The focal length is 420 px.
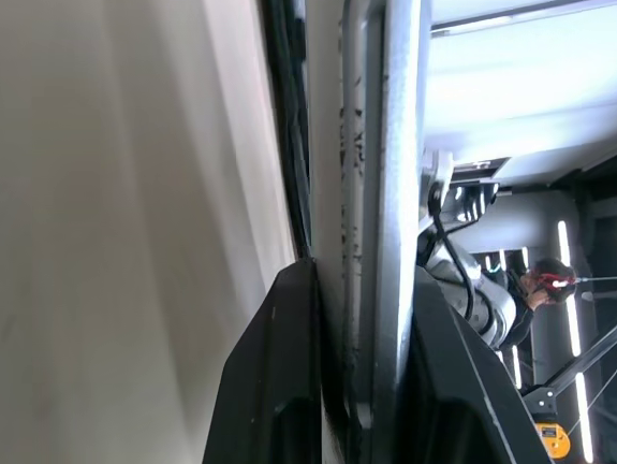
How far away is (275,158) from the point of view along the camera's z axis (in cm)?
27.1

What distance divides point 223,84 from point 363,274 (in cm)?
13.9

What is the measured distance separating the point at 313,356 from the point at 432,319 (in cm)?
2.0

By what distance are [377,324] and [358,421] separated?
16 mm

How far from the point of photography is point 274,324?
66 millimetres

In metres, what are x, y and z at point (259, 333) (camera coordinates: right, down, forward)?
(-0.008, 0.016, 0.066)

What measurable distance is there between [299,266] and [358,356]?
0.02 m

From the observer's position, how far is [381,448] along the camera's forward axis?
64 millimetres

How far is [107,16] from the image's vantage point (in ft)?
0.34

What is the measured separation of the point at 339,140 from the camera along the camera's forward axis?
60 mm

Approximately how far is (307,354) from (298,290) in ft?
0.05

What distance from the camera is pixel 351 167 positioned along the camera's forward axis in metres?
0.06

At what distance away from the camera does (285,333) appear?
0.06 m

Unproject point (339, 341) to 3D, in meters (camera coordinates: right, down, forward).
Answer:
(0.005, 0.017, 0.065)

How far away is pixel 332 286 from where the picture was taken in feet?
0.22

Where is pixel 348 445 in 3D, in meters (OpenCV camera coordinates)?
(0.006, 0.034, 0.067)

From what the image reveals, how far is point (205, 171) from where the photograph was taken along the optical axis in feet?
0.47

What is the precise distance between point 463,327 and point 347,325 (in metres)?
0.02
